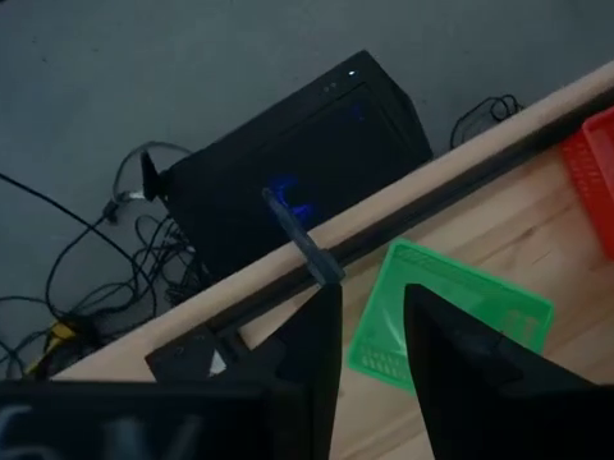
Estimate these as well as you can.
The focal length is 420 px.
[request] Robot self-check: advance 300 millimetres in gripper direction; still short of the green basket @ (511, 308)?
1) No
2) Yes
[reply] 1
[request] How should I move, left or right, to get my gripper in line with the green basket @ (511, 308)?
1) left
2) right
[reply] 2
